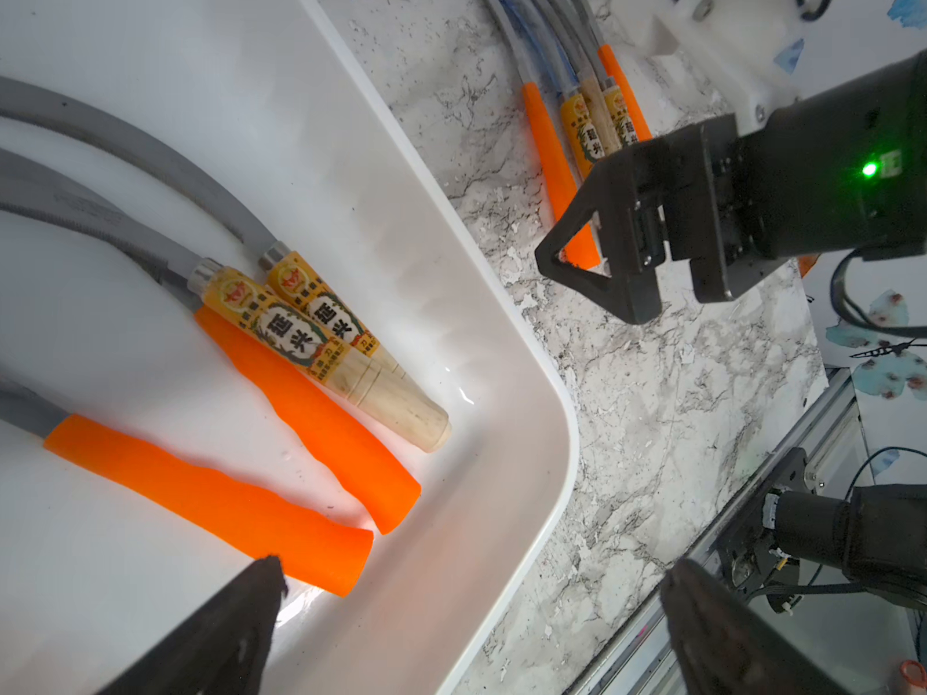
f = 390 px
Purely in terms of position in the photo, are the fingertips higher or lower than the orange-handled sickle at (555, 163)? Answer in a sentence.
The fingertips are lower in the photo.
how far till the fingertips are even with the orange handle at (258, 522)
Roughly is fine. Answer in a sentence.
In the pointing direction, the distance still to close between the jaws and the orange handle at (258, 522) is 7 cm.
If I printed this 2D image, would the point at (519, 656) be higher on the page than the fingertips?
No.
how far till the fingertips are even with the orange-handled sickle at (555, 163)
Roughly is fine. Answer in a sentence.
In the pointing direction, the distance still to close between the jaws and the orange-handled sickle at (555, 163) is 28 cm.
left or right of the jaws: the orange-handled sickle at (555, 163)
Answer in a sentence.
From the hand's current position, the orange-handled sickle at (555, 163) is to the right.
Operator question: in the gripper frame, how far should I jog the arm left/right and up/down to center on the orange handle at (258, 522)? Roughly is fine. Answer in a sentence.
The sideways and vertical offset from the gripper's axis to the orange handle at (258, 522) is 10 cm to the left and 7 cm down.
